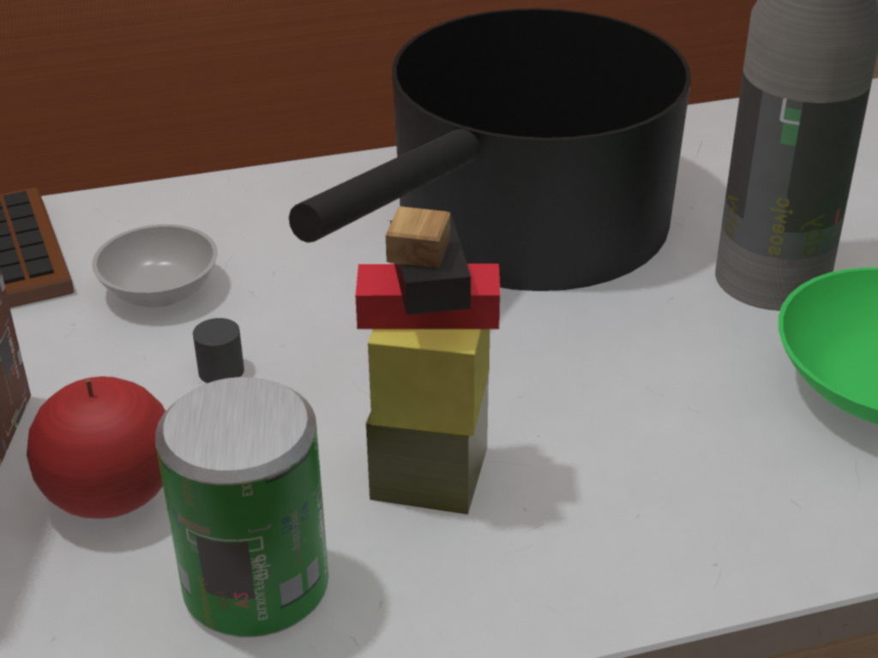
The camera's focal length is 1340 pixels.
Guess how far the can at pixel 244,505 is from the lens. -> 60.1 centimeters
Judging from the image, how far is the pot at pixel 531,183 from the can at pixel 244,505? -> 32.9 centimeters
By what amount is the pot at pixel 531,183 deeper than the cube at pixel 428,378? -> 16.7 centimeters
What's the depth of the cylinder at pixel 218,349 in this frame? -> 80.0 centimeters
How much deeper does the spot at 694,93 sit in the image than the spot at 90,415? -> 66.0 centimeters
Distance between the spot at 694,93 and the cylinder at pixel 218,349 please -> 71.4 centimeters
